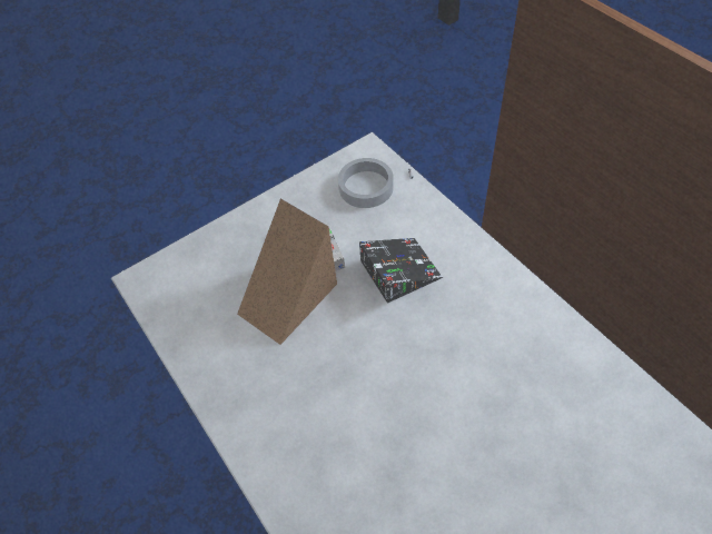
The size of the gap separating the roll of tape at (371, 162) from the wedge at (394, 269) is 0.088 m.
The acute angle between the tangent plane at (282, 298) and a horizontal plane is 47 deg.
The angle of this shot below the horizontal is 54 deg.
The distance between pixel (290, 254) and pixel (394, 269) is 0.155 m.
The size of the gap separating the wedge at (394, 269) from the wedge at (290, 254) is 0.051 m.
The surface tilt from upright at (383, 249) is 63 deg.
